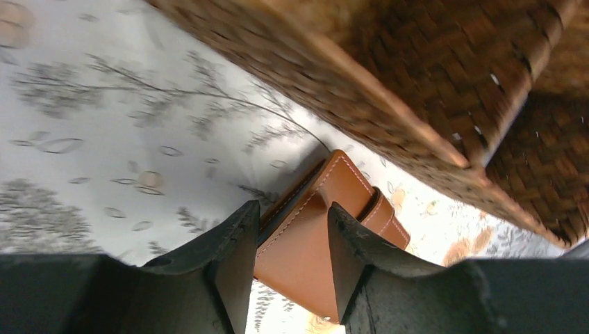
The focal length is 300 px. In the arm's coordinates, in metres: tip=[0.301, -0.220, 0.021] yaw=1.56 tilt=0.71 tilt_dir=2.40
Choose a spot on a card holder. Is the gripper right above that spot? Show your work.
Card holder: at (347, 184)
Going straight down, the gripper lands at: (291, 207)
Offset right in the picture ≈ 0.035 m
Offset up in the picture ≈ 0.005 m
Picture right, in the arm's axes = (cos(yaw), sin(yaw)) = (cos(1.56), sin(1.56)) = (0.011, 1.000)
Picture up, in the arm's axes = (-sin(yaw), cos(yaw)) = (-1.000, 0.011)
Move = offset right × picture right + offset up × picture up = 0.035 × (0.011, 1.000) + 0.005 × (-1.000, 0.011) = (-0.005, 0.035) m
Target = tip + move = (0.301, -0.220) + (-0.005, 0.035) = (0.296, -0.185) m
Length of the move = √((-0.005)² + 0.035²) = 0.035 m
Lined up (within 0.02 m)? 0.035 ≥ 0.02, so no
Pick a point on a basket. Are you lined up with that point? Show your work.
Basket: at (431, 83)
Going straight down, the gripper lands at: (291, 207)
Offset right in the picture ≈ 0.040 m
Offset up in the picture ≈ 0.061 m
Picture right, in the arm's axes = (cos(yaw), sin(yaw)) = (cos(1.56), sin(1.56)) = (0.011, 1.000)
Picture up, in the arm's axes = (-sin(yaw), cos(yaw)) = (-1.000, 0.011)
Move = offset right × picture right + offset up × picture up = 0.040 × (0.011, 1.000) + 0.061 × (-1.000, 0.011) = (-0.061, 0.041) m
Target = tip + move = (0.301, -0.220) + (-0.061, 0.041) = (0.240, -0.179) m
Length of the move = √((-0.061)² + 0.041²) = 0.073 m
Lined up (within 0.02 m)? 0.073 ≥ 0.02, so no
